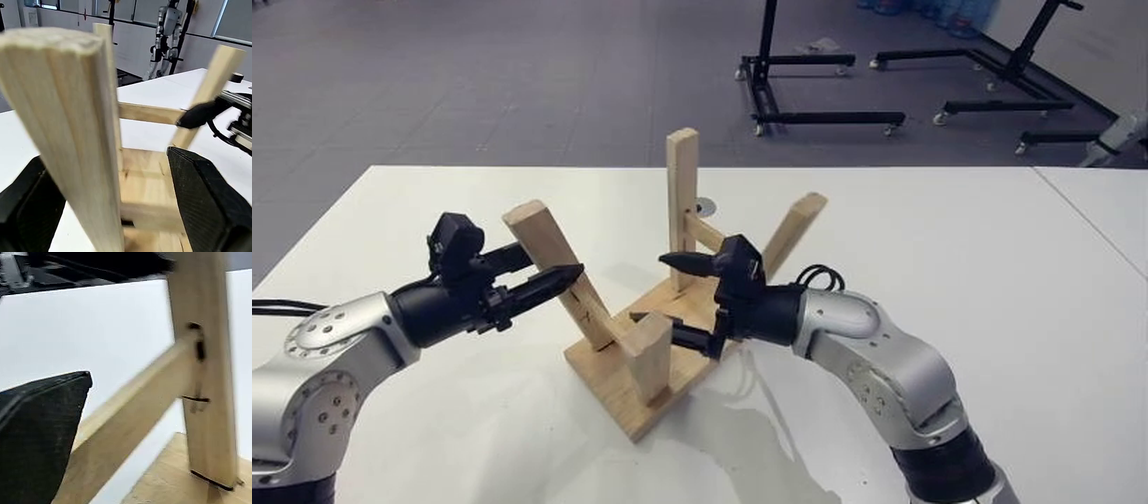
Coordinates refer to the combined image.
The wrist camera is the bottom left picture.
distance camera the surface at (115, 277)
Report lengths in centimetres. 15.6 cm.
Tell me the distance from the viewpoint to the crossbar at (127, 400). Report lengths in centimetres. 12.7 cm.
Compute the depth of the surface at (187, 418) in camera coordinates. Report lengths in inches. 8.5 in.
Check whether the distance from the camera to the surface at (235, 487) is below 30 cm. Yes.
